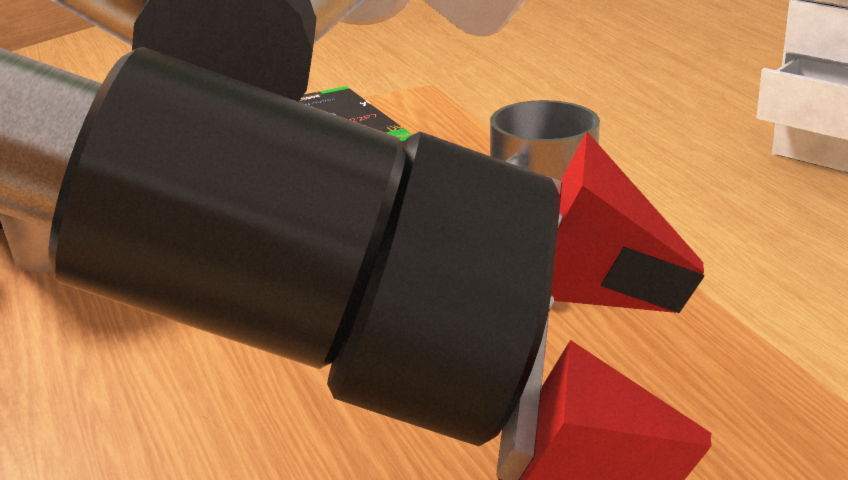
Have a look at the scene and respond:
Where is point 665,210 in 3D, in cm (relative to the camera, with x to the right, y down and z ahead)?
(50.9, -6.2, 249.6)

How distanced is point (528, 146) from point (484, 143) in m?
0.19

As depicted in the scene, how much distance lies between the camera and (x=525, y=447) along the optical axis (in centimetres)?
28.8

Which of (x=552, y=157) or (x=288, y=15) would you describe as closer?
(x=288, y=15)

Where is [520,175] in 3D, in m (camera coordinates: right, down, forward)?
(0.027, -0.018, 0.331)

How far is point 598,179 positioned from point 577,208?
0.036 ft

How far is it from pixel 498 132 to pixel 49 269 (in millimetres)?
292

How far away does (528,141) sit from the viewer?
712 mm

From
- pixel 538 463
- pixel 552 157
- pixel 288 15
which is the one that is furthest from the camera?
pixel 552 157

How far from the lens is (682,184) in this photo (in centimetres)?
260.7

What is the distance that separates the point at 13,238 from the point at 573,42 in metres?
2.92

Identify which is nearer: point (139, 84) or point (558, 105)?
point (139, 84)

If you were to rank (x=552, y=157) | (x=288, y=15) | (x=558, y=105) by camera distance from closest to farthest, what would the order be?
(x=288, y=15) < (x=552, y=157) < (x=558, y=105)

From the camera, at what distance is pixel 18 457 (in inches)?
22.56

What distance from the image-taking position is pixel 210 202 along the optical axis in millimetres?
290

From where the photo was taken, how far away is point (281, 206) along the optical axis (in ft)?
0.96

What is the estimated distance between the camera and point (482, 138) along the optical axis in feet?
2.98

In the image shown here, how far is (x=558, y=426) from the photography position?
0.28 m

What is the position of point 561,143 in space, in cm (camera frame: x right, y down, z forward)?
(8.3, -5.8, 71.1)

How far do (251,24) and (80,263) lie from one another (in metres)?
0.10

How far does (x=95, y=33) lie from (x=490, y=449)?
340.6 centimetres

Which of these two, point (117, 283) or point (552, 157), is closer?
point (117, 283)

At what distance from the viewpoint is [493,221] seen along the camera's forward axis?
31.2 centimetres
